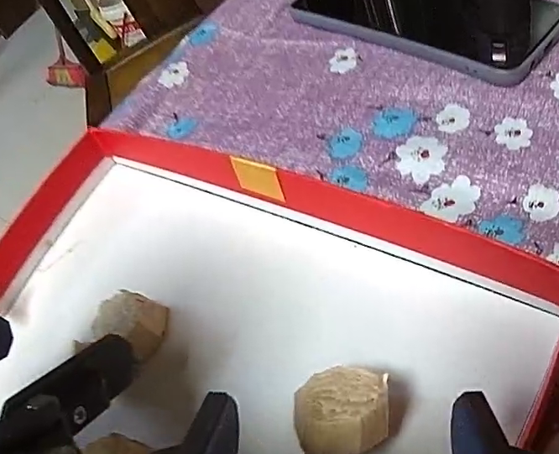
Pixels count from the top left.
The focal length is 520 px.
Prompt: what depth is the point at (505, 208) at
Tell me briefly.
Response: Roughly 19 centimeters from the viewpoint.

Prompt: Looking at this photo, what's the depth of the point at (195, 388)? Answer in a sentence.
Response: I'd say 19 centimeters.

Prompt: Depth reading at the point at (122, 159)? Answer in a sentence.
Response: It's about 28 centimeters away.

Prompt: Depth estimate for the point at (417, 385), please. Tell me briefly.
Response: Roughly 16 centimeters from the viewpoint.

Prompt: distance from camera to the point at (35, 315)? Tell me briefly.
Response: Somewhere near 25 centimeters.

Prompt: What's the distance to the point at (316, 106) from the camera position? Answer in a sentence.
Response: That's 27 centimeters.

Prompt: What's the depth of the point at (22, 227) in this frame? Tell me briefly.
Response: Roughly 26 centimeters.

Prompt: What's the length of the vector from the point at (417, 385) to the point at (35, 315)? Tell me briefly.
Response: 20 centimeters or so.

